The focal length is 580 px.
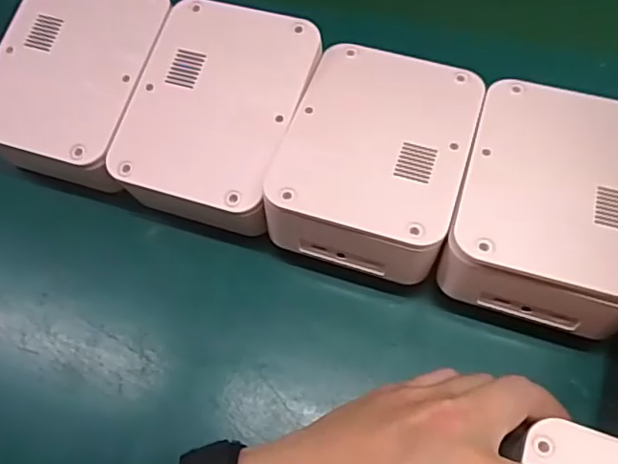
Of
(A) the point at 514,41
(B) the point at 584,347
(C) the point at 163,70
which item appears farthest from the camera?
(A) the point at 514,41

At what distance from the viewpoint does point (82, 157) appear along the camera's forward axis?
33.5cm

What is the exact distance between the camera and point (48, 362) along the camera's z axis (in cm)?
32.7

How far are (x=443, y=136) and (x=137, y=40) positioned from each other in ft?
0.627

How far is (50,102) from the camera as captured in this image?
1.126 feet

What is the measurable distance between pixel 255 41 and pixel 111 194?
0.442 ft

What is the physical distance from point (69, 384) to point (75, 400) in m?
0.010

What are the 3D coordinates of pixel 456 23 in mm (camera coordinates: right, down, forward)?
(120, -170, 488)

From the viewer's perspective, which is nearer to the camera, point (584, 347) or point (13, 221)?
point (584, 347)

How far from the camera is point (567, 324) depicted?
0.298 m

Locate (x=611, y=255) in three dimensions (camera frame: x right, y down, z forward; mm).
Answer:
(141, 11, 276)

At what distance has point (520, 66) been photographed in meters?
0.485

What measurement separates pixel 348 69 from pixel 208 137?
0.303 ft

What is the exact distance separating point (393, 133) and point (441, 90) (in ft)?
0.145

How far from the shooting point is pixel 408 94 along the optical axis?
0.340 m

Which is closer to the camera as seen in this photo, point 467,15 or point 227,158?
point 227,158

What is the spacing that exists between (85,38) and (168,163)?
0.342ft

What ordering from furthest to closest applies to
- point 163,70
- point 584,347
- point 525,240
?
point 163,70, point 584,347, point 525,240

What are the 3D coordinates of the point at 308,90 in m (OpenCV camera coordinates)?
(-0.001, -0.081, 0.338)

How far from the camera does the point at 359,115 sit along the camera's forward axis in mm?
331

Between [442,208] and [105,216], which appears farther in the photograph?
[105,216]

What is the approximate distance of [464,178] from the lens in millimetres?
305

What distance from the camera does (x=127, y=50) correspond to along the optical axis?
35.2 centimetres
